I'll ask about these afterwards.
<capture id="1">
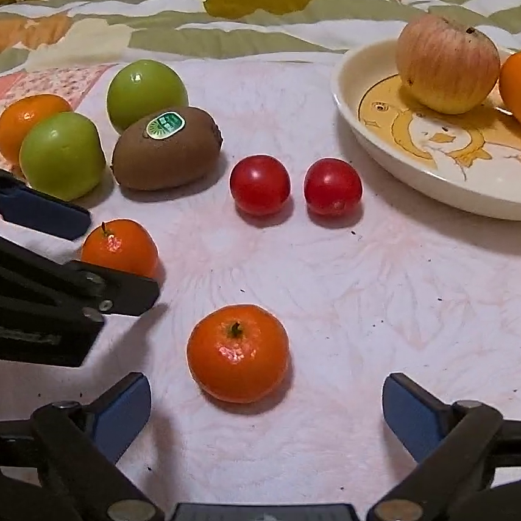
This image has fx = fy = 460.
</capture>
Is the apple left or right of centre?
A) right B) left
B) left
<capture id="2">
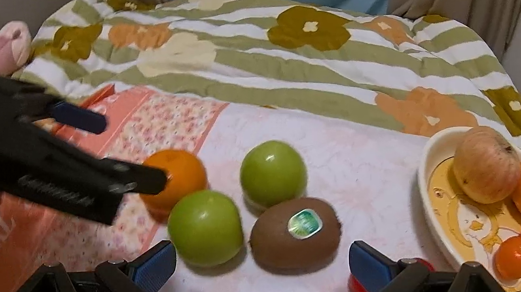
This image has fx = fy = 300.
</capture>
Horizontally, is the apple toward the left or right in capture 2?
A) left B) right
B) right
